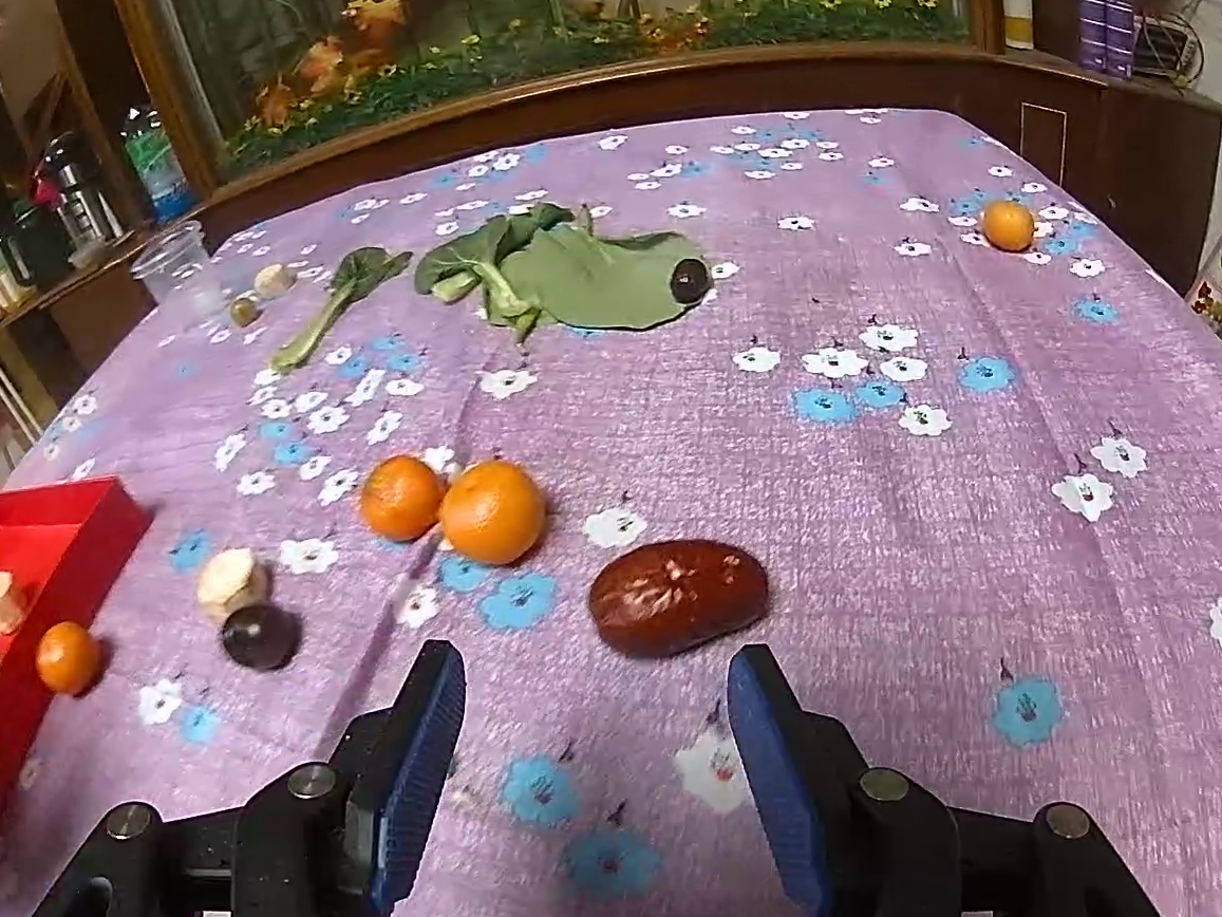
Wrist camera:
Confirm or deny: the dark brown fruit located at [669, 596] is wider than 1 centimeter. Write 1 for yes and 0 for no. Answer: 1
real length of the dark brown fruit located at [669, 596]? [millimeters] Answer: about 50 millimeters
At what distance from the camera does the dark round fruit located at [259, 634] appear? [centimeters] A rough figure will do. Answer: about 20 centimeters
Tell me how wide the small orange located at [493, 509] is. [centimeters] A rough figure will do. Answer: about 3 centimeters
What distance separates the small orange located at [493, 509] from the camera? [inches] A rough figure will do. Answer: about 8 inches
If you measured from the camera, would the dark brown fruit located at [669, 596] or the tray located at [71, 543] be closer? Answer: the dark brown fruit
